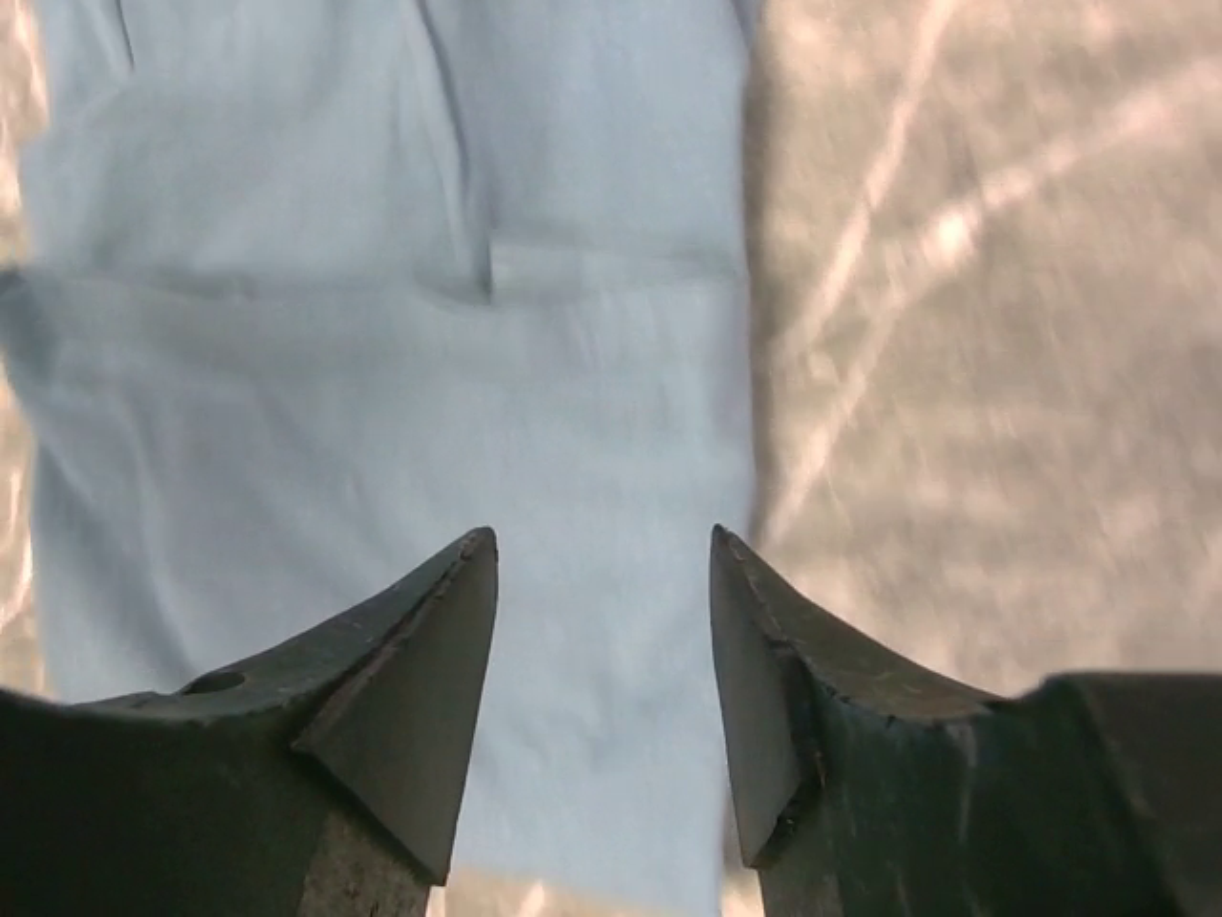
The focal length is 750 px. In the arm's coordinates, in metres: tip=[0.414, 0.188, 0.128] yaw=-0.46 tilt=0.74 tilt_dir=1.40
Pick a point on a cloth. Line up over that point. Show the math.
Cloth: at (384, 281)
Spot straight below the gripper: (700, 450)
Offset right in the picture ~ -0.118 m
Offset up in the picture ~ 0.059 m
Picture right, in the arm's axes = (cos(yaw), sin(yaw)) = (cos(-0.46), sin(-0.46)) = (0.896, -0.444)
Picture up, in the arm's axes = (-sin(yaw), cos(yaw)) = (0.444, 0.896)
Move = offset right * picture right + offset up * picture up = -0.118 * (0.896, -0.444) + 0.059 * (0.444, 0.896) = (-0.080, 0.105) m
New position = tip + move = (0.414, 0.188) + (-0.080, 0.105) = (0.334, 0.293) m
Distance to move = sqrt((-0.080)**2 + 0.105**2) = 0.132 m
Already lined up (within 0.02 m)? 0.132 >= 0.02, so no
